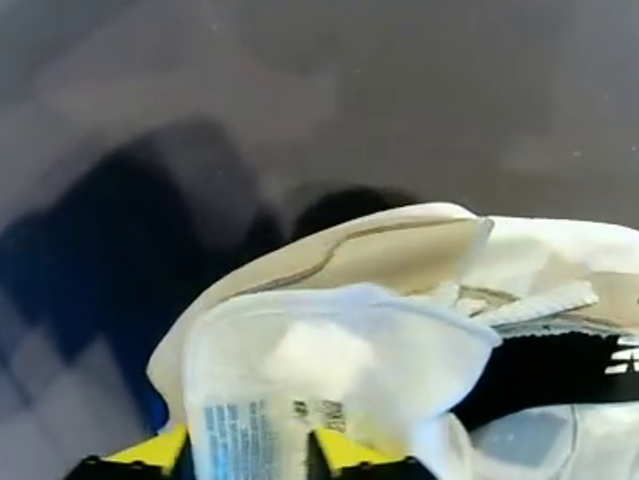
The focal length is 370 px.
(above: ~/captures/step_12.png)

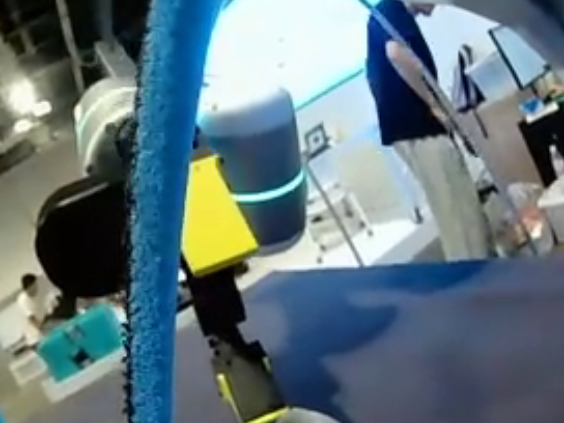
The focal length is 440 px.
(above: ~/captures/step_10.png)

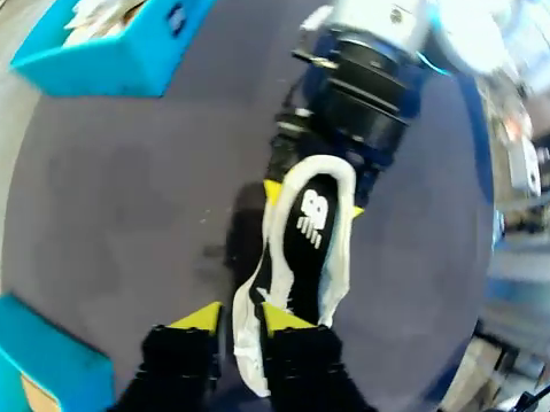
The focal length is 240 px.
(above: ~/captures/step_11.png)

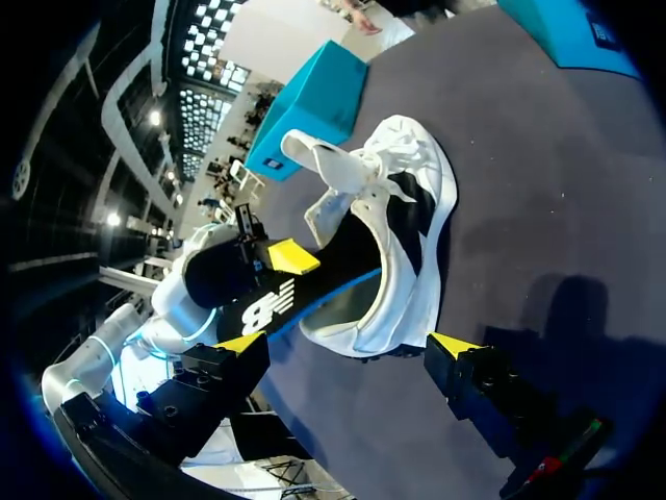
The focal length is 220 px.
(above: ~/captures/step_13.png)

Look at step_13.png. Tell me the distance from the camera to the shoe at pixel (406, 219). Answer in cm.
18.1 centimetres
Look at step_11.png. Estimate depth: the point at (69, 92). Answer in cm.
28.6 centimetres
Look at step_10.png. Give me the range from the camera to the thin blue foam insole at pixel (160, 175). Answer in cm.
5.8 centimetres
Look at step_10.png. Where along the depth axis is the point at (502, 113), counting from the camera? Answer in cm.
258.8 centimetres
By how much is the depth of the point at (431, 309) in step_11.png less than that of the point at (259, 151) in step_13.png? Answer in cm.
18.5 centimetres
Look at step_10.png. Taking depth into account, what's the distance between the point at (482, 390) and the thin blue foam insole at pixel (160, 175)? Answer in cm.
28.1 centimetres
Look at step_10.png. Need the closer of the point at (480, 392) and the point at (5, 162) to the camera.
the point at (480, 392)
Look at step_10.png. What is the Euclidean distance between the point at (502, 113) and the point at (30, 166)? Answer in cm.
705.6 centimetres
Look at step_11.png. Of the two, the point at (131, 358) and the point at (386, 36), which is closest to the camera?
the point at (386, 36)
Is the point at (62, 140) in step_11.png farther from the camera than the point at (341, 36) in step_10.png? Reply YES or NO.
NO
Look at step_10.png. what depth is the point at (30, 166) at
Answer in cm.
666.2 centimetres
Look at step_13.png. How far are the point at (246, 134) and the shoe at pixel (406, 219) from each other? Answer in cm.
686.3 centimetres
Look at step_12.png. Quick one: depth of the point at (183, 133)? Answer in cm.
16.5 centimetres
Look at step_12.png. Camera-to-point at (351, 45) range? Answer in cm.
16.7 centimetres
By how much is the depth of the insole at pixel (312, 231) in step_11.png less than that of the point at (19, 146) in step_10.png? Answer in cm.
636.3 centimetres
